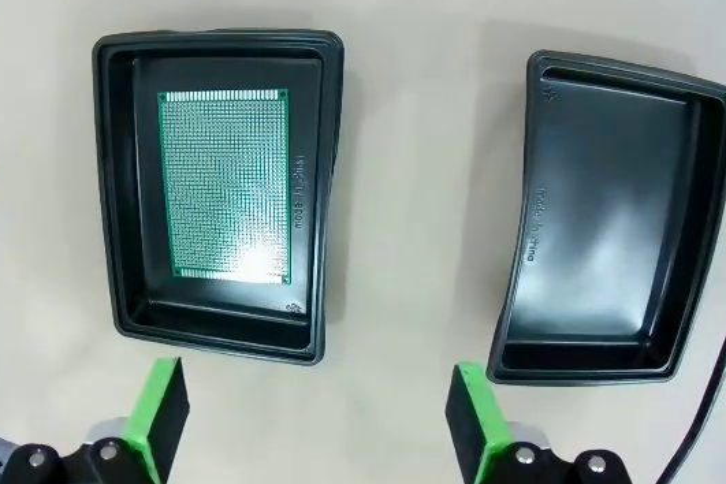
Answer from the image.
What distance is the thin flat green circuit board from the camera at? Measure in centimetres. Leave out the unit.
29.2
